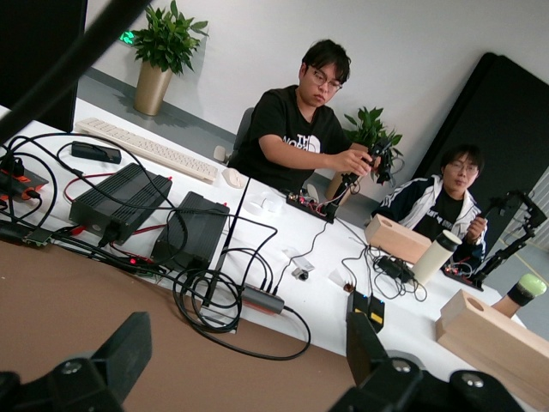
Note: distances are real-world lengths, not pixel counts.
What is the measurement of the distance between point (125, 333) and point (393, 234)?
4.034ft

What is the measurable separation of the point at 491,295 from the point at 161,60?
3206 mm

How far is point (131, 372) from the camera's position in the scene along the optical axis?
131 millimetres

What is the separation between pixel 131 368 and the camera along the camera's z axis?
131 mm

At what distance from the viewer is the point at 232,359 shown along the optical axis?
0.583m

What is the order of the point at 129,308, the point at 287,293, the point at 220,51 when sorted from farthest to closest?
1. the point at 220,51
2. the point at 287,293
3. the point at 129,308

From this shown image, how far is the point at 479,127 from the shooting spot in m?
3.369

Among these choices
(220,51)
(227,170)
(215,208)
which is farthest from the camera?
(220,51)

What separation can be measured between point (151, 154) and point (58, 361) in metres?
0.709

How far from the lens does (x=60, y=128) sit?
0.666 m

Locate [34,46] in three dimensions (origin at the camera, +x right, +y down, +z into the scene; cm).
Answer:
(-43.1, -29.0, 58.7)

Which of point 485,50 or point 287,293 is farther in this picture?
point 485,50

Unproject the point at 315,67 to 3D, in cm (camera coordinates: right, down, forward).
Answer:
(14.8, -55.0, 127.9)

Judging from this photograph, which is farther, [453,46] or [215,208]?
[453,46]

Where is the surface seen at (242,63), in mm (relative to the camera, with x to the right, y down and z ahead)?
(-361, -1534, 3461)

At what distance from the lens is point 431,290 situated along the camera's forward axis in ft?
3.894

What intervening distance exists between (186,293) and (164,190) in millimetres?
292

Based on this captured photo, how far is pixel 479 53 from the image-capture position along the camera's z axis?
330.7 cm

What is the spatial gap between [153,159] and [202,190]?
0.601 feet

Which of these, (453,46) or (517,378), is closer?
(517,378)

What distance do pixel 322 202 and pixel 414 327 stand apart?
58.0 cm

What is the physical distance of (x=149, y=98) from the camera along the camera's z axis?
338.1cm

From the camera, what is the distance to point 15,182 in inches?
25.97
